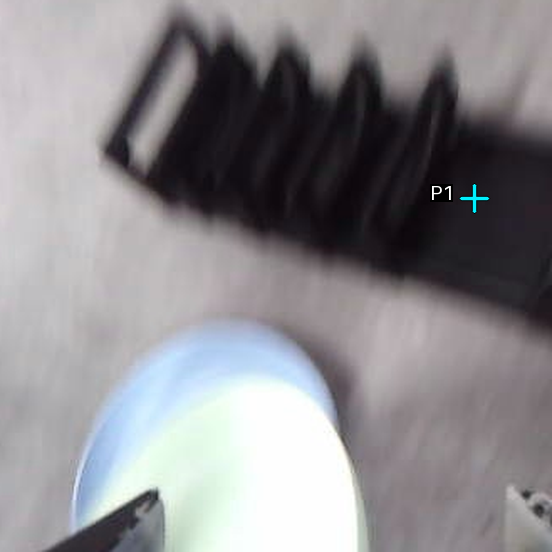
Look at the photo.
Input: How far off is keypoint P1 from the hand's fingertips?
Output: 0.377 m
